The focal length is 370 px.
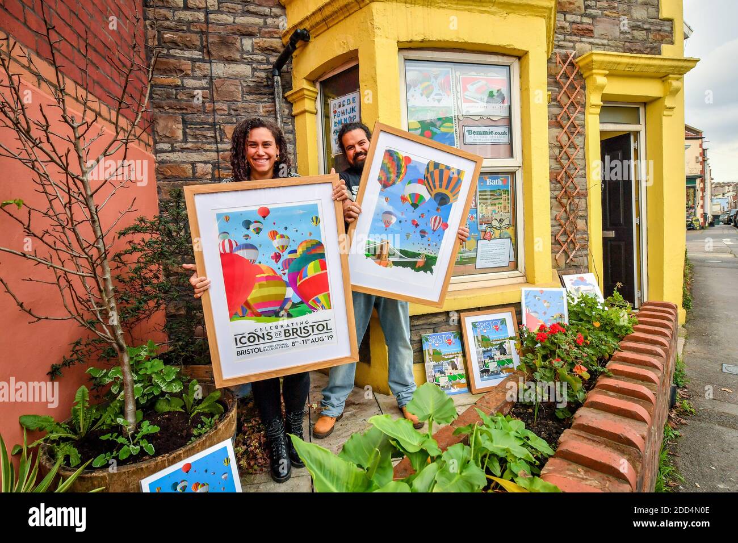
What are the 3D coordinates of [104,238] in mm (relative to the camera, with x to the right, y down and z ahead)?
(-1758, -217, 2447)

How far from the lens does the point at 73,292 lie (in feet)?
6.66

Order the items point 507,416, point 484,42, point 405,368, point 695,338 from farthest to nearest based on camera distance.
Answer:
point 695,338 > point 484,42 > point 405,368 > point 507,416

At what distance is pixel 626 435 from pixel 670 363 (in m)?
1.74

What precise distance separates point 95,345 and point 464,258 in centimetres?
299

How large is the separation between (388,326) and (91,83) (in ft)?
8.51

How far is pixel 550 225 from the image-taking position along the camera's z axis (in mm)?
4004

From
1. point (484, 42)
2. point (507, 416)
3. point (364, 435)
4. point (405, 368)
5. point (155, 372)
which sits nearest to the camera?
point (364, 435)

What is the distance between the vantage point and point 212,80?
11.6 ft

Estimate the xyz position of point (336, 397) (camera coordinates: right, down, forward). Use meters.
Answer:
(-0.23, 0.90, 2.62)

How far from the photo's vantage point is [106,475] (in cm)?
150

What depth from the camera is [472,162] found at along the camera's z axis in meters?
2.40

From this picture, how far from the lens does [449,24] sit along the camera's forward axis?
3152 millimetres

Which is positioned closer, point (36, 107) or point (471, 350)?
point (36, 107)

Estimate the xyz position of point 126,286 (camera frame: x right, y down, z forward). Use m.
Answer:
(-1.62, 0.10, 2.46)

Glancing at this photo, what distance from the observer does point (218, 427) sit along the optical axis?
1.84 meters

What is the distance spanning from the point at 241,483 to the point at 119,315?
127 centimetres

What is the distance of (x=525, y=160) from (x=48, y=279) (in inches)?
148

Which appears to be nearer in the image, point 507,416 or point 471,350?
point 507,416

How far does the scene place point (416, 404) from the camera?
4.57 feet

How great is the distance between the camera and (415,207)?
237 centimetres

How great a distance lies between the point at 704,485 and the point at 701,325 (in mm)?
4093

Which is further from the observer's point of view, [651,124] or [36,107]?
[651,124]
